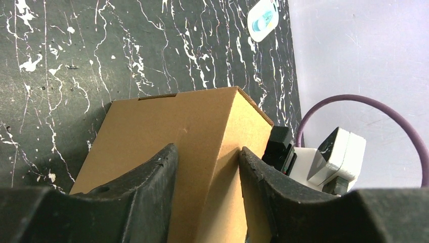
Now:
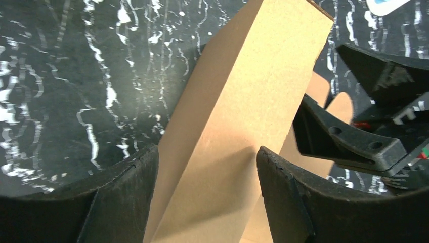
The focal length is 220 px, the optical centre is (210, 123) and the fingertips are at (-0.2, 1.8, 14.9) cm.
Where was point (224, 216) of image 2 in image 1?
out of view
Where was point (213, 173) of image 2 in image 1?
out of view
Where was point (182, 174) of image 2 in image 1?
out of view
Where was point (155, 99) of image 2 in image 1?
[45, 152]
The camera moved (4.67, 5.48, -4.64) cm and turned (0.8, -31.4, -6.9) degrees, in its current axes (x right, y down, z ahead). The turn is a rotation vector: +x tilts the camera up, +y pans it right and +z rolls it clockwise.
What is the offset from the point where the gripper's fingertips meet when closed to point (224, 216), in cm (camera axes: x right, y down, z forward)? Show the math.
Same point in image 1: out of view, so can't triangulate
Depth ≈ 15.0 cm
Right of the camera = (x − centre x) × depth / focal length = (224 − 210) × 15.0 / 220 = 1.0 cm
Down from the camera = (y − centre y) × depth / focal length = (216 − 123) × 15.0 / 220 = 6.3 cm
From the fingertips = (right, down, depth) − fingertips = (1.0, 6.3, 15.0) − (-0.2, 1.8, 14.9) = (1.2, 4.5, 0.1) cm
Would the fingertips close on that exact spot? no
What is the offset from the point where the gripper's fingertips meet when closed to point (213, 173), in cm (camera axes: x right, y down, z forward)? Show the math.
Same point in image 1: out of view, so can't triangulate
Depth ≈ 14.5 cm
Right of the camera = (x − centre x) × depth / focal length = (213 − 210) × 14.5 / 220 = 0.2 cm
Down from the camera = (y − centre y) × depth / focal length = (173 − 123) × 14.5 / 220 = 3.3 cm
From the fingertips = (right, down, depth) − fingertips = (0.2, 3.3, 14.5) − (-0.2, 1.8, 14.9) = (0.4, 1.5, -0.4) cm
Would the fingertips close on that exact spot? yes
